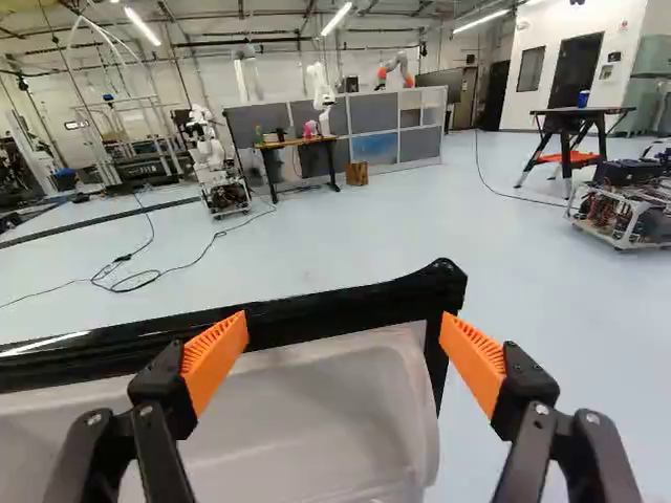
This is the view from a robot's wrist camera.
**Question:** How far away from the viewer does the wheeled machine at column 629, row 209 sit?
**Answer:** 1.54 m

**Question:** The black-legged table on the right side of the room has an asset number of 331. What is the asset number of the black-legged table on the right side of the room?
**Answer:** 331.

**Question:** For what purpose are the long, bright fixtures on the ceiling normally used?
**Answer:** Lighting the room.

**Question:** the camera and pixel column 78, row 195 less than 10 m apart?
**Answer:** Yes

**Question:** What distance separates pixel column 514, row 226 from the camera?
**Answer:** 2.13 m

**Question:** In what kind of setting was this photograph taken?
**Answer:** It was taken in a large indoor workshop or robotics laboratory.

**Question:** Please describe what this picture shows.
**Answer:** The picture shows a gripper with orange-padded fingers above a pale, empty-looking bin with a black rim, in a spacious room containing robotic equipment, tables and grey partitions.

